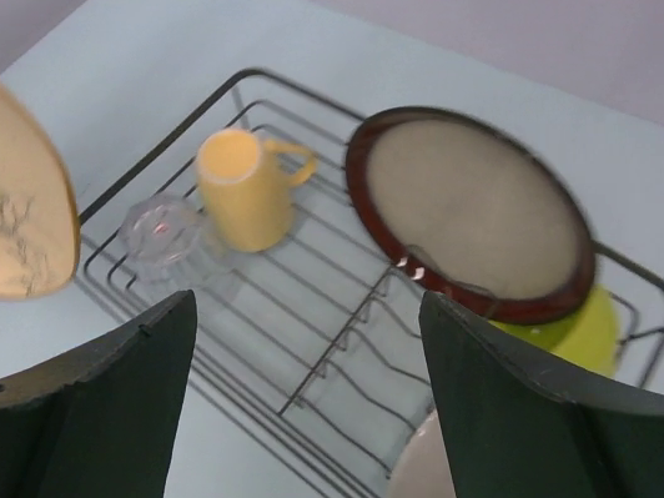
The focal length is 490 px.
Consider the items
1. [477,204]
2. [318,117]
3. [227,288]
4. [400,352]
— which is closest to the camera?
[477,204]

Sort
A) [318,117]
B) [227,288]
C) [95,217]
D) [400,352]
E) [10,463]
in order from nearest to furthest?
[10,463] → [400,352] → [227,288] → [95,217] → [318,117]

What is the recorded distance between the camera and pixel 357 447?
1.320 feet

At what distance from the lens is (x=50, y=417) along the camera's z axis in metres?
0.07

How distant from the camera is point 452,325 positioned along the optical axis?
0.402 ft

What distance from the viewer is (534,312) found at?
1.205 ft

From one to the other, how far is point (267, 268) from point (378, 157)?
0.545 feet

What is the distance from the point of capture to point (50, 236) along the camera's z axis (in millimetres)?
283

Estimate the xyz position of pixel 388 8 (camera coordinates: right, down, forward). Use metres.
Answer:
(0.069, -0.298, 0.606)

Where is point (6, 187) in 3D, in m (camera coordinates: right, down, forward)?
(-0.183, -0.034, 0.265)

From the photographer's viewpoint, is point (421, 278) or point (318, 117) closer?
point (421, 278)

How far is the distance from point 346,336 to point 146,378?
347mm

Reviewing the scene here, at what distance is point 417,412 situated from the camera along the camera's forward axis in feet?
1.36

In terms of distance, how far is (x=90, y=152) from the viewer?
0.56 m

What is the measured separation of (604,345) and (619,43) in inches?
13.06

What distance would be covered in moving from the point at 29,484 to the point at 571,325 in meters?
0.33

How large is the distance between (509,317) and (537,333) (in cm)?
2.5

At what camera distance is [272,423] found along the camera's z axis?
1.358 ft

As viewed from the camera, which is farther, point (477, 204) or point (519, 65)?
point (519, 65)

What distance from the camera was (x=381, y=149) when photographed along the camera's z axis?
14.73 inches

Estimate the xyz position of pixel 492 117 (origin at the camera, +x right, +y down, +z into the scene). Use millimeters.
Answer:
(179, -148, 559)

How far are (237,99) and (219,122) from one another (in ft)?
0.13
